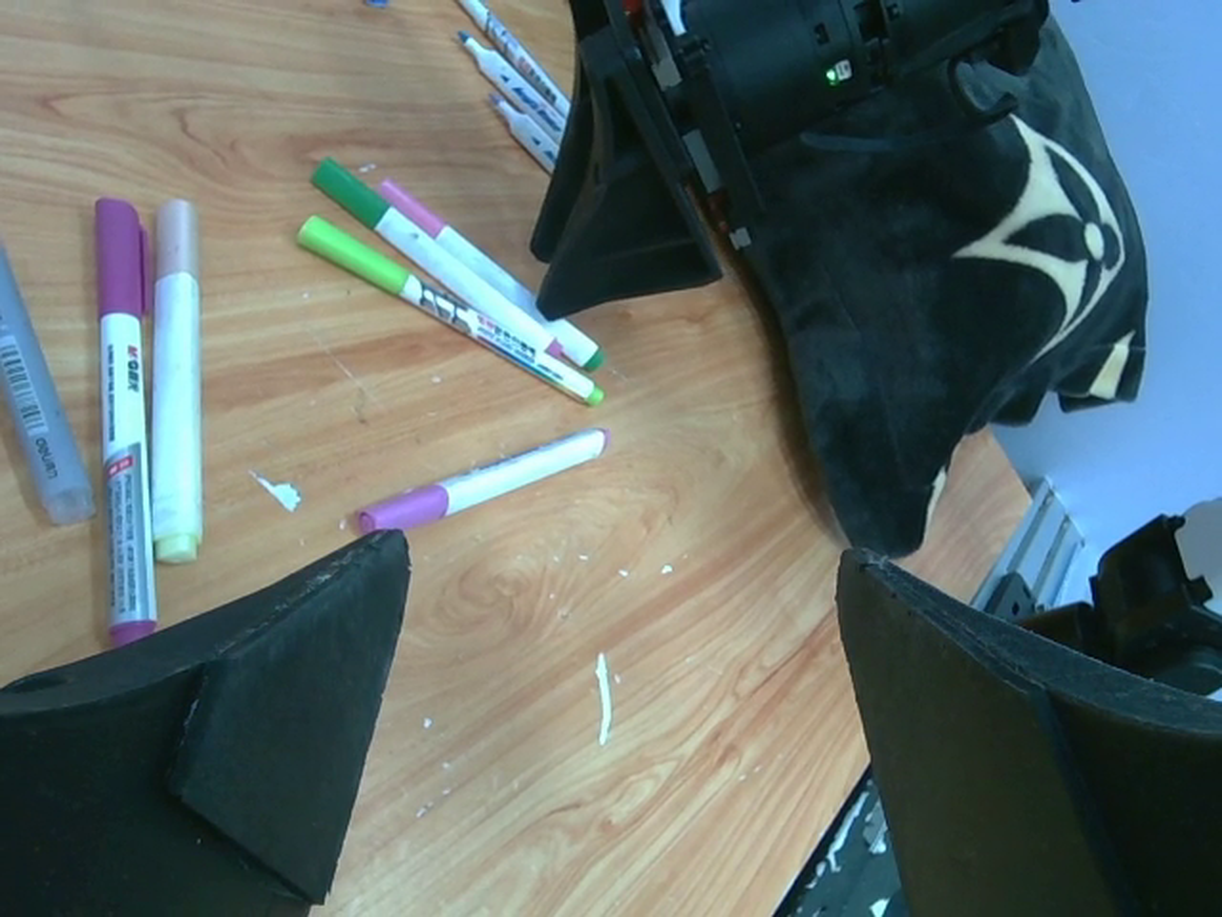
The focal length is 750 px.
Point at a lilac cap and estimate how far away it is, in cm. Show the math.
Pixel: (426, 505)
Endpoints: (358, 525), (448, 498)
Apparent span = sqrt((448 - 358)^2 + (525 - 498)^2) = 94 px
Actual span ≈ 3.2 cm
Depth = focal length * actual span / apparent span = 750 * 3.2 / 94 = 25.5 cm
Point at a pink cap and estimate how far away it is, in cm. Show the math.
Pixel: (396, 195)
Endpoints: (380, 183), (441, 230)
Apparent span = sqrt((441 - 380)^2 + (230 - 183)^2) = 77 px
Actual span ≈ 3.1 cm
Depth = focal length * actual span / apparent span = 750 * 3.1 / 77 = 30.2 cm
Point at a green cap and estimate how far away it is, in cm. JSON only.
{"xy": [337, 182], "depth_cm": 29.6}
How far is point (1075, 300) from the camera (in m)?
0.409
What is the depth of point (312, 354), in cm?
26.5
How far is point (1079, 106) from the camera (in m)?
0.450
